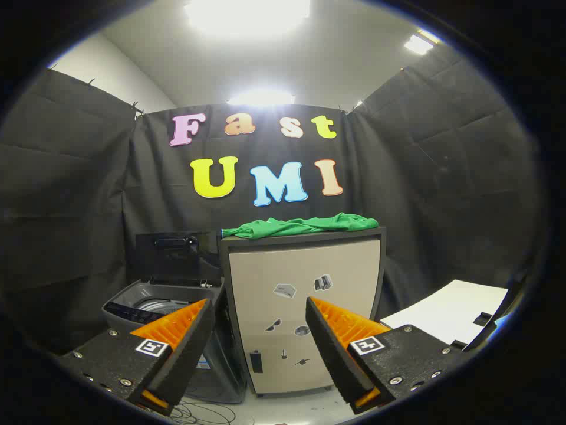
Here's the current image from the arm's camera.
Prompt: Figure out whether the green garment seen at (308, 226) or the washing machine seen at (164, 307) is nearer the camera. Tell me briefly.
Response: Should be the green garment.

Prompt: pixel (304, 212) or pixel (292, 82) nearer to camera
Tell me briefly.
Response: Closer: pixel (304, 212)

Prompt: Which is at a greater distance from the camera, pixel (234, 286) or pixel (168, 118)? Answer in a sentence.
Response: That's pixel (168, 118).

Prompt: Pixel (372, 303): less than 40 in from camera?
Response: yes

